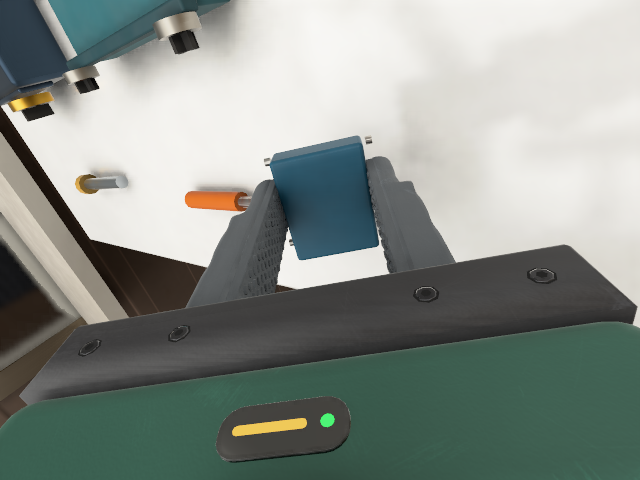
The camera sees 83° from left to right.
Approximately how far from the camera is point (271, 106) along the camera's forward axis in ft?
0.845

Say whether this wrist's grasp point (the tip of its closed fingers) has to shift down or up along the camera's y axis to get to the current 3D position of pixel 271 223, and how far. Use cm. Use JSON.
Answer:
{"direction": "down", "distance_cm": 1.8}

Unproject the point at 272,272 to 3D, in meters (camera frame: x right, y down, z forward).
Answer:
(-0.018, 0.013, 0.139)

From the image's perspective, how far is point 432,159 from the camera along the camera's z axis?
0.209 m

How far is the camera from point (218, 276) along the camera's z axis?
0.363 feet

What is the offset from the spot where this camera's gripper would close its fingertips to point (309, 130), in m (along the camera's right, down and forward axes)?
(-0.010, -0.051, 0.065)

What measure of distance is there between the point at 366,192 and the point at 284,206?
0.132ft

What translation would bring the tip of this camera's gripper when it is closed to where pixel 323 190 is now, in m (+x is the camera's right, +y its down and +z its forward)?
(-0.001, 0.002, -0.012)

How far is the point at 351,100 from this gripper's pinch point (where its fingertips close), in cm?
7.1

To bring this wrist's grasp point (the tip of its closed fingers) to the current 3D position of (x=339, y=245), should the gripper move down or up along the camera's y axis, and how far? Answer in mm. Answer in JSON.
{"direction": "down", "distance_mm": 28}

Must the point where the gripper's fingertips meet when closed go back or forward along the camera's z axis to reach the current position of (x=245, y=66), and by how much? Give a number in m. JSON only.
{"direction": "forward", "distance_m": 0.067}

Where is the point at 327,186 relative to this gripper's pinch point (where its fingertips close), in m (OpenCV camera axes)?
(0.001, 0.000, -0.014)

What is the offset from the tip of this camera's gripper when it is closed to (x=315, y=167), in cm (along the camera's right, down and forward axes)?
(-0.5, -0.8, -1.8)

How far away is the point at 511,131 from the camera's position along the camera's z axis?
0.177 metres

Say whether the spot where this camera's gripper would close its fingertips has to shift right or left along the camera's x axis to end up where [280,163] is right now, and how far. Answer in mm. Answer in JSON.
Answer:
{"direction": "left", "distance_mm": 21}

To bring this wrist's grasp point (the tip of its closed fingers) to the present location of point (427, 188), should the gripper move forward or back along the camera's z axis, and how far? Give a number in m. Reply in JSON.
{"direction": "forward", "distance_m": 0.037}

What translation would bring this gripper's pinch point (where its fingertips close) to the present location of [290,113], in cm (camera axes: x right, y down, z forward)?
(-2.3, -6.3, 6.7)

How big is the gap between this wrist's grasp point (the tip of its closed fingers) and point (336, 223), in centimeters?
1.8

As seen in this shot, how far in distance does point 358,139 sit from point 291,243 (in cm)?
7.0

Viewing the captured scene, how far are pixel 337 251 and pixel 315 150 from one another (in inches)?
2.11
